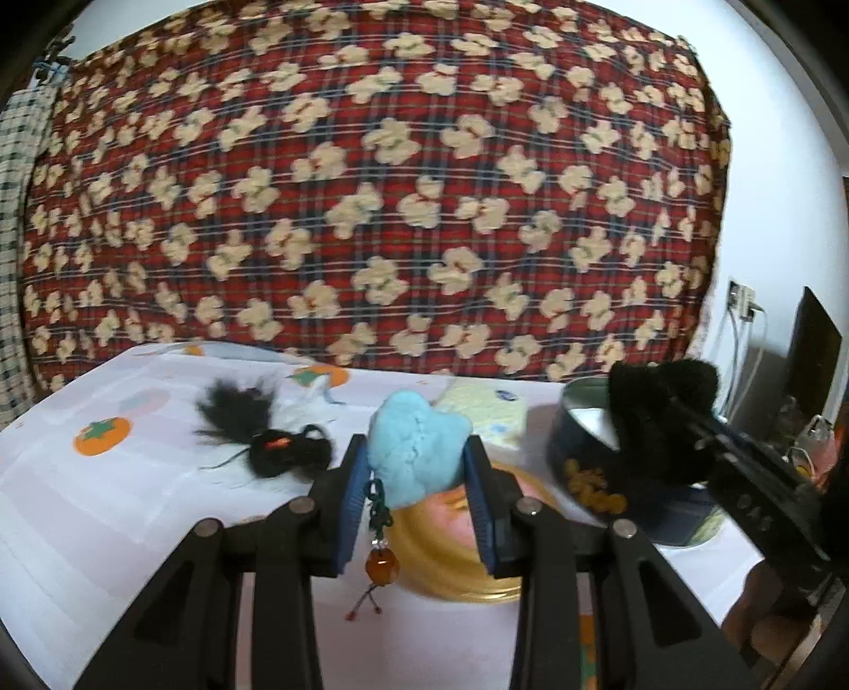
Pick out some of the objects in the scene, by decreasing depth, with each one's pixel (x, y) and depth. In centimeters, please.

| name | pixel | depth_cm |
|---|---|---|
| dark blue round box | [583, 454] | 25.4 |
| round gold tin | [432, 539] | 15.8 |

